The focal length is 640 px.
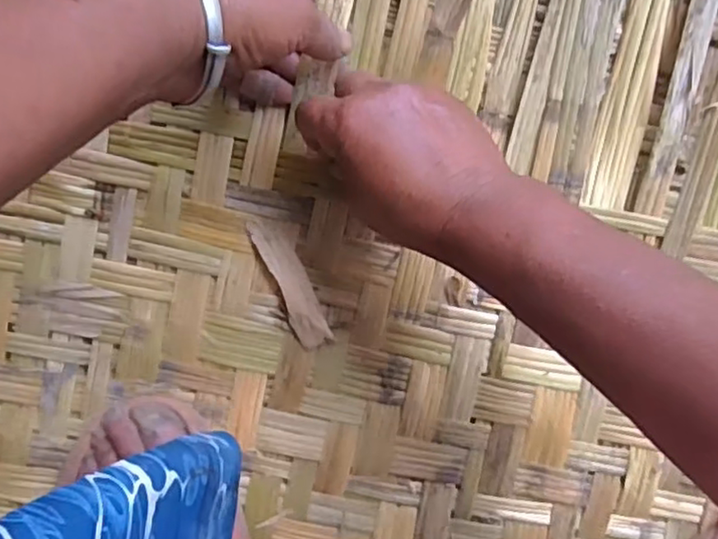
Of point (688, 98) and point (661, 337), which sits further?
point (688, 98)

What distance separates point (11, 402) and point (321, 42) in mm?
288

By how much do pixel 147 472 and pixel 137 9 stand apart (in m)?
0.169

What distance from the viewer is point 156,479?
0.234 meters

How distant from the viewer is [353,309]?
40.7 cm

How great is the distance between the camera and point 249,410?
0.411 metres

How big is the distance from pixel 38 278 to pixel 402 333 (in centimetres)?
22.3

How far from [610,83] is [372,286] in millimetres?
194

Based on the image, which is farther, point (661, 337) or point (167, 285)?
point (167, 285)

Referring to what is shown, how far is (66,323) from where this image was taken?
0.400 metres

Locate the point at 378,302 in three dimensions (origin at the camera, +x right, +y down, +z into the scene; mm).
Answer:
(13, 21, 406)

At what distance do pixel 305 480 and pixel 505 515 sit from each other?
0.134 m

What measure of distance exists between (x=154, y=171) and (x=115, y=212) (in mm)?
34

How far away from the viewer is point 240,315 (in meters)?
0.405

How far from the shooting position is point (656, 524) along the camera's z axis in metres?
0.422

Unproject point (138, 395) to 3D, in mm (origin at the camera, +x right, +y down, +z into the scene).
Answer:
(-139, 80, 409)

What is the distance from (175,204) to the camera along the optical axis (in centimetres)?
39.6

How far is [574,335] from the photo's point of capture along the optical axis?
0.838 feet

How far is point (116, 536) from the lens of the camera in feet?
0.633

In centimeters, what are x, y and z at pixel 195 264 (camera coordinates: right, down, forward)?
(-10.0, -0.3, 40.1)
